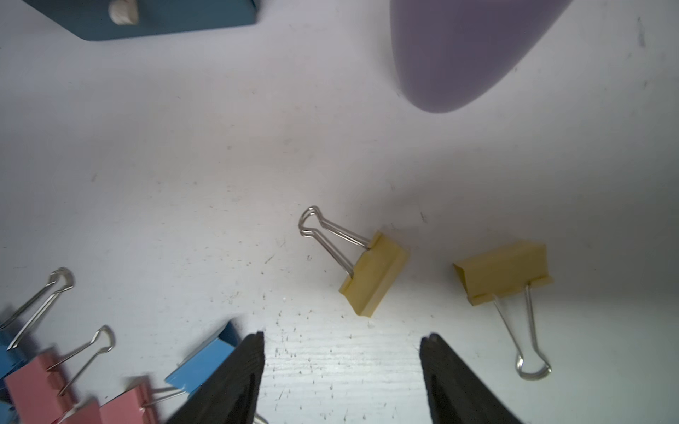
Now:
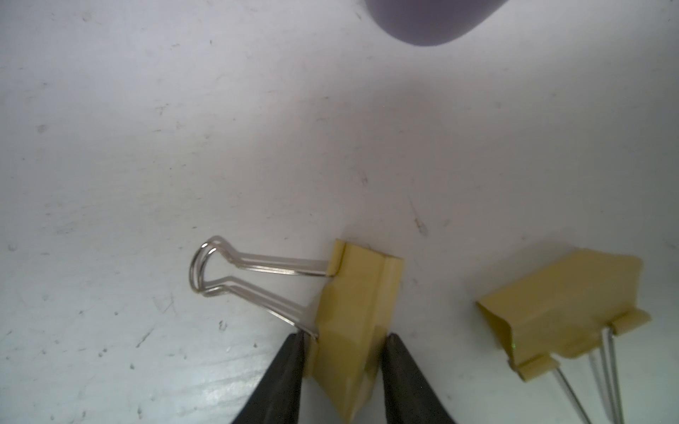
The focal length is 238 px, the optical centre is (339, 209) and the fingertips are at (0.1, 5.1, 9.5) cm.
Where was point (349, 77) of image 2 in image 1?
[389, 129]
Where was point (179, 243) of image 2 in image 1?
[291, 212]
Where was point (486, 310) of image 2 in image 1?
[456, 266]
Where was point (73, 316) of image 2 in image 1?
[236, 243]
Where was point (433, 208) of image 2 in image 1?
[432, 208]
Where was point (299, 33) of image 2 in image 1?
[363, 104]
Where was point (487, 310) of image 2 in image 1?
[457, 266]
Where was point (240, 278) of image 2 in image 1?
[321, 232]
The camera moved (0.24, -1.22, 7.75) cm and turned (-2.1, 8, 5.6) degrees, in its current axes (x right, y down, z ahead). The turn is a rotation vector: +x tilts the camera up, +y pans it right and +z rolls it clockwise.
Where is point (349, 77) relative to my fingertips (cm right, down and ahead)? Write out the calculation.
Match in image 1: (389, 129)
Lens distortion: small
Without the rotation = (389, 129) rotated by (2.1, -8, -5.6) degrees = (347, 118)
Parallax in y = 118 − 77 = 41 px
Pixels from centre = 118 − 209 = -91 px
Depth = (focal length × move down − pixels from centre × move ahead) ÷ parallax = (238 × (-1.22) − (-91) × 7.75) ÷ 41 = (-290.36 − (-705.25)) ÷ 41 = 414.89 ÷ 41 = 10.1 cm
Right of the camera ≈ 0.4 cm
Down from the camera ≈ -5.2 cm
From the fingertips = (right, down, depth) − fingertips = (0.4, -5.2, 10.1) − (0.1, 5.1, 9.5) = (0.3, -10.3, 0.6) cm
Is that point where the fingertips would close? no
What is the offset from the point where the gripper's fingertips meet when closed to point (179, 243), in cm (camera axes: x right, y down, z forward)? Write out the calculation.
Match in image 1: (291, 212)
Lens distortion: small
Without the rotation = (291, 212) rotated by (2.1, -8, -5.6) degrees = (255, 210)
Parallax in x = 255 − 179 = 76 px
Pixels from centre = 255 − 339 = -84 px
Depth = (focal length × move right − pixels from centre × move ahead) ÷ parallax = (238 × 0.24 − (-84) × 7.75) ÷ 76 = (57.12 − (-651)) ÷ 76 = 708.12 ÷ 76 = 9.3 cm
Right of the camera = (x − centre x) × depth ÷ focal length = (179 − 339) × 9.3 ÷ 238 = -6.3 cm
Down from the camera = (y − centre y) × depth ÷ focal length = (243 − 209) × 9.3 ÷ 238 = 1.3 cm
From the fingertips = (right, down, depth) − fingertips = (-6.3, 1.3, 9.3) − (0.1, 5.1, 9.5) = (-6.4, -3.8, -0.2) cm
Is that point where the fingertips would close? no
